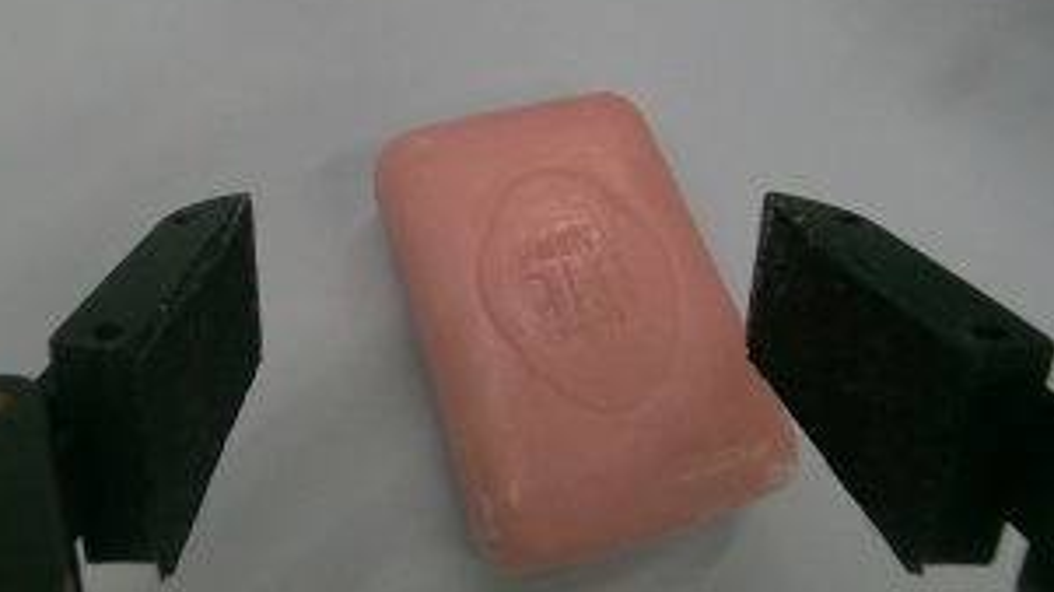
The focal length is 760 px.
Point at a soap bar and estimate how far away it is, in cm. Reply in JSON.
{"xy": [618, 425], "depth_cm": 11.6}
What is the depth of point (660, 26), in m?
0.19
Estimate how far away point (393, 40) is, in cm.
18.2
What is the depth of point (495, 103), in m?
0.17
